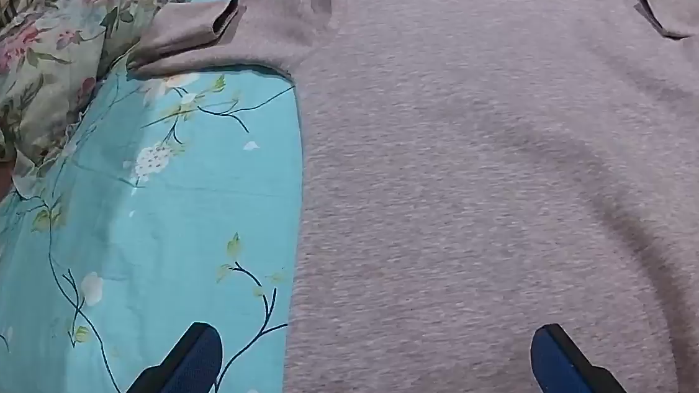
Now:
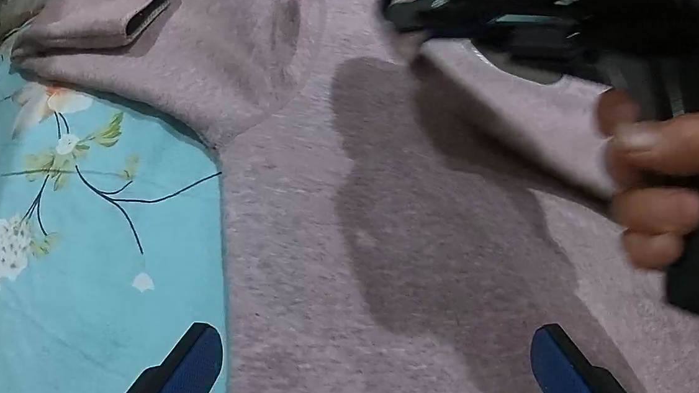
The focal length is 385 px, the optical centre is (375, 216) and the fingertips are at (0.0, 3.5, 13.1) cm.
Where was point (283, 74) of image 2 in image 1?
[325, 27]
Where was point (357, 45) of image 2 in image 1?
[374, 0]
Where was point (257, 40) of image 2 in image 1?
[303, 10]
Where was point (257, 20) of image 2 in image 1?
out of view
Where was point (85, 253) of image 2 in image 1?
[211, 143]
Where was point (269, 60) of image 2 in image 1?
[313, 20]
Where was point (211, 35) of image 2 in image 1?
[273, 18]
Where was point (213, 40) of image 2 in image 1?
[275, 20]
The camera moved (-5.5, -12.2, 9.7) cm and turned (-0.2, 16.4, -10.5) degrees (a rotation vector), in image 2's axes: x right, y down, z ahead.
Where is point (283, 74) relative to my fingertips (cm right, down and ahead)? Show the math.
Match in image 1: (325, 27)
Lens distortion: too large to triangulate
Depth by eye ≈ 26.0 cm
Right of the camera ≈ -6.7 cm
Down from the camera ≈ -10.3 cm
From the fingertips = (right, down, depth) - fingertips = (-6.7, -10.3, 26.0) - (0.0, 3.5, 13.1) = (-6.7, -13.8, 12.9) cm
If I closed now, would that point be between the fingertips? no
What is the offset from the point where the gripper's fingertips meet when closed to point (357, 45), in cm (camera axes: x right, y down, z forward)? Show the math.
Match in image 1: (374, 0)
Lens distortion: too large to triangulate
Depth by eye ≈ 29.3 cm
Right of the camera ≈ -1.5 cm
Down from the camera ≈ -14.1 cm
From the fingertips = (right, down, depth) - fingertips = (-1.5, -14.1, 29.3) - (0.0, 3.5, 13.1) = (-1.5, -17.6, 16.2) cm
If I closed now, would that point be between the fingertips? no
